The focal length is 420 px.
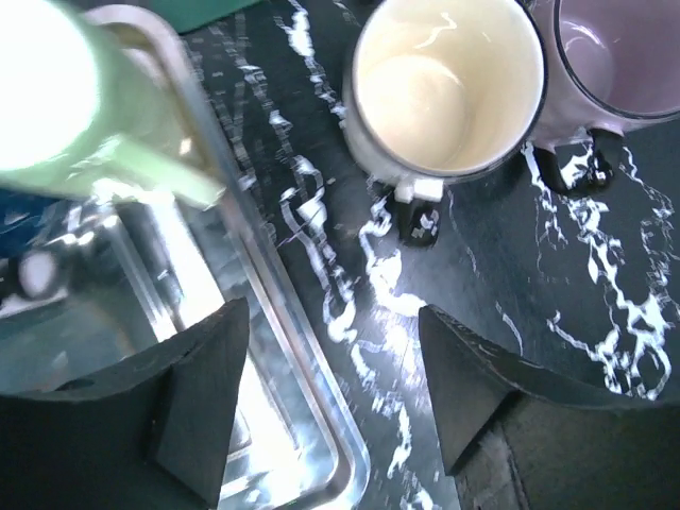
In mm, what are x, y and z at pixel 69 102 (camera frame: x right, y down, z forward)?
(-110, -64, 166)

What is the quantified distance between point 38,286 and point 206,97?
0.160 m

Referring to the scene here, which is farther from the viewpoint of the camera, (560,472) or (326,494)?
(326,494)

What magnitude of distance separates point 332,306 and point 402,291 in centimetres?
4.7

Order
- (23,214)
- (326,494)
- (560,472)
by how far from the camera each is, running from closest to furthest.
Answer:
1. (560,472)
2. (23,214)
3. (326,494)

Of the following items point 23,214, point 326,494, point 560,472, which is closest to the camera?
point 560,472

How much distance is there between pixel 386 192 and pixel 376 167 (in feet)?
0.146

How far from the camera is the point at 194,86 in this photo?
247 mm

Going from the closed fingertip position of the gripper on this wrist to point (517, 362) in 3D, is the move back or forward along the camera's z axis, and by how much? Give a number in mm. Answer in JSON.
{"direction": "back", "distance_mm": 57}

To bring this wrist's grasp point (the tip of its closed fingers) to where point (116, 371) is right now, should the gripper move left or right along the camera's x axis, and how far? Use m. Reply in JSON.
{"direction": "left", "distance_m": 0.043}

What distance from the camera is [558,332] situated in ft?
0.920

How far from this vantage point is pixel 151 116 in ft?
0.670

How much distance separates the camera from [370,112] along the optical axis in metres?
0.254

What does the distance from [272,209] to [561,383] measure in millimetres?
211

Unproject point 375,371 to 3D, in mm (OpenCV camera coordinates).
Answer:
(23, 75, 276)

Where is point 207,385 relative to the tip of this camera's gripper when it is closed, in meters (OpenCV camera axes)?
(-0.030, 0.011, -0.050)

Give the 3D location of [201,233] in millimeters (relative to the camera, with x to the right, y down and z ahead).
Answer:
(-89, -16, 262)

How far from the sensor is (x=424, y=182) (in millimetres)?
192

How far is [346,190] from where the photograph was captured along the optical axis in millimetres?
265

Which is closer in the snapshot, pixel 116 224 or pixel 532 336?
pixel 116 224

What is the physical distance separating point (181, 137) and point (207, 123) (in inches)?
0.70

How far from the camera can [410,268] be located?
0.891ft

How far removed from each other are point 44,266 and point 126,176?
0.121 m

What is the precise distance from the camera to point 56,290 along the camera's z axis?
0.261m

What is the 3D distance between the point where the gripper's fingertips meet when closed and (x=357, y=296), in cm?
12.3

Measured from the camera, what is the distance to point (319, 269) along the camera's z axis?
0.269 metres

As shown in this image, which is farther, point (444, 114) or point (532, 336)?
point (532, 336)
